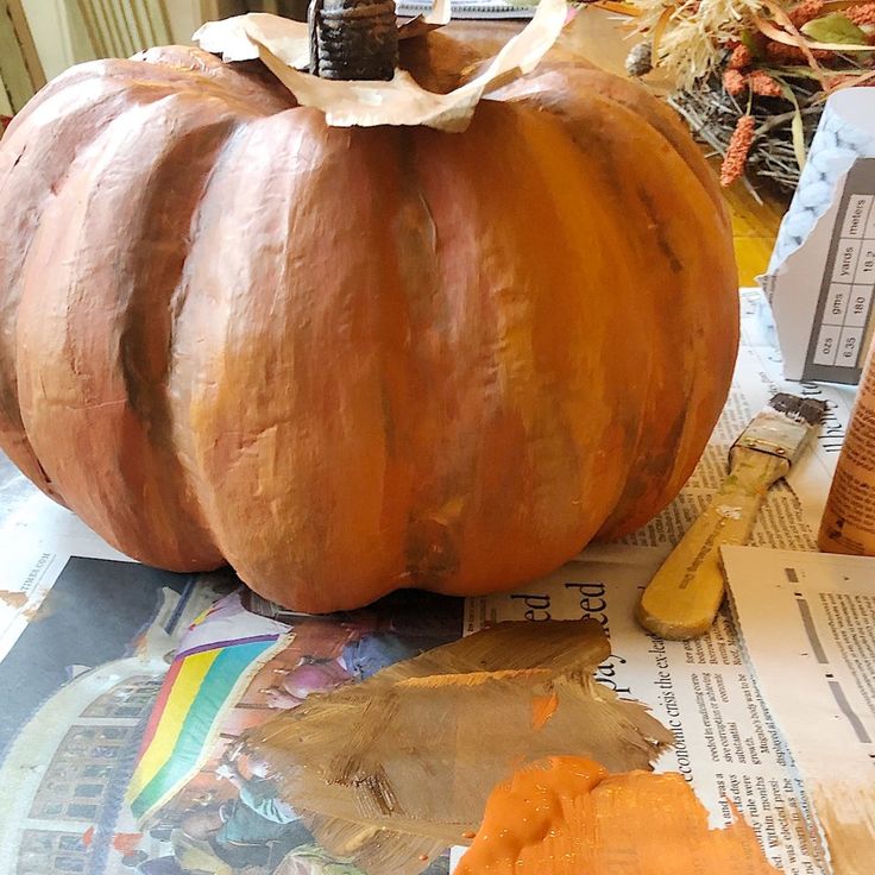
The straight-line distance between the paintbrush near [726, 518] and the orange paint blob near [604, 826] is 6 inches.
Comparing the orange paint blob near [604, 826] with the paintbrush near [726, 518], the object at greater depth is the paintbrush.
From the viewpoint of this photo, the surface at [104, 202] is 18 inches away.
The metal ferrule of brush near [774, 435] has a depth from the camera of 24 inches.
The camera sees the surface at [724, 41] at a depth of 31 inches.
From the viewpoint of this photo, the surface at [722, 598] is 20 inches away.
